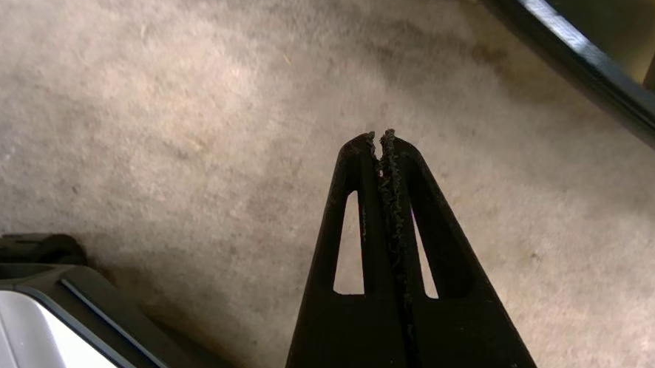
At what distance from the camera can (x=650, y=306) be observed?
56.0 cm

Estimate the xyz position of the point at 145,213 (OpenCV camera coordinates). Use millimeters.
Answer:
(-210, 33, 561)

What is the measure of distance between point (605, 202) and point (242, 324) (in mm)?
440

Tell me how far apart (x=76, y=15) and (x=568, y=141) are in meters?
0.578

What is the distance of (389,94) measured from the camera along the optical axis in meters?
0.543

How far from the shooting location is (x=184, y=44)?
21.47 inches

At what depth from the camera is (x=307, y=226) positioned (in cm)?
55.9

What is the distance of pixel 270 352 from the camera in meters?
0.568

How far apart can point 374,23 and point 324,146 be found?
14.9 cm

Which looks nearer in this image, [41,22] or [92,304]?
[92,304]

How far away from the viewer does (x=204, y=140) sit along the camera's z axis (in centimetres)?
55.3

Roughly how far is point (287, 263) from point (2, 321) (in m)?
0.291

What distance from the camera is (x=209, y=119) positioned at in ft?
1.807

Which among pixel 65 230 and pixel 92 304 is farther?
pixel 65 230

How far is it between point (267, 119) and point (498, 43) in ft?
0.897

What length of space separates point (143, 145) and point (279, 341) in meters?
0.274

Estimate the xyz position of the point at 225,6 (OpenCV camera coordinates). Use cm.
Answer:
(-11.5, -20.2, 54.1)

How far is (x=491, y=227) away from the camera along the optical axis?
1.815 ft

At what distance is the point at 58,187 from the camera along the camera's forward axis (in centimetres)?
56.0

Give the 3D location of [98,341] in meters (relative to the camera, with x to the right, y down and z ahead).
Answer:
(-0.156, 0.107, 0.335)

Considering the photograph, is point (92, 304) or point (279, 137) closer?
point (92, 304)
